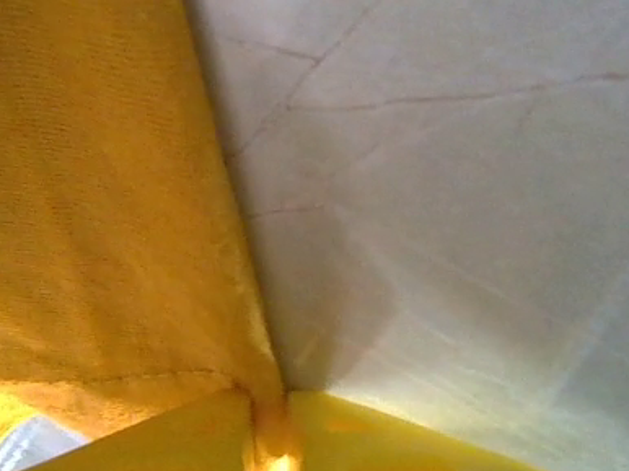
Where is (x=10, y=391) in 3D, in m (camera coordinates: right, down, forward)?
(-0.049, 0.025, 0.101)

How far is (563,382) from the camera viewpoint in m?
0.069

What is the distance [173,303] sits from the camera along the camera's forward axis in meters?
0.081

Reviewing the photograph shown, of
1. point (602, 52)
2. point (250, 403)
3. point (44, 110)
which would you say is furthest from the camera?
point (250, 403)

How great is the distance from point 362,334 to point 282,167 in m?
0.024

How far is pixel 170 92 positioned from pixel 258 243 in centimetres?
2.0

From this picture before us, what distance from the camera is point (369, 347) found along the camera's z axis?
0.076 m

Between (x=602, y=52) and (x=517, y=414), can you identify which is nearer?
(x=602, y=52)

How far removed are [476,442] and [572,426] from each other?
0.014 metres

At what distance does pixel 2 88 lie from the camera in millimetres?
64

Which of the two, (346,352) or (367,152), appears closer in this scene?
(367,152)

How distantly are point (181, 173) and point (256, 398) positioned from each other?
0.036 m

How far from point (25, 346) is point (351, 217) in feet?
0.194

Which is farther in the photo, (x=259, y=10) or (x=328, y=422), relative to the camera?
(x=328, y=422)

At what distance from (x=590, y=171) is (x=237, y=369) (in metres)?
0.052

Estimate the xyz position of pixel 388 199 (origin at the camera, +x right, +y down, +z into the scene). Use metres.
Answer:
(0.007, -0.003, 0.059)

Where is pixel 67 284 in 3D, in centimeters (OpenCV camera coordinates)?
(-3.3, 0.7, 8.4)

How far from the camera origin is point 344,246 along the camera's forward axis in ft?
0.213

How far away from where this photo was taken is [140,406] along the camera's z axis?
9.9 cm

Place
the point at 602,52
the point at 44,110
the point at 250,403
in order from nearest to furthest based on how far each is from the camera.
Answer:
the point at 602,52
the point at 44,110
the point at 250,403

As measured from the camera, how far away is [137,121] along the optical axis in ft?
0.201

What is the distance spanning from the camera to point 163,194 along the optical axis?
68 mm

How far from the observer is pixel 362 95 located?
0.051m
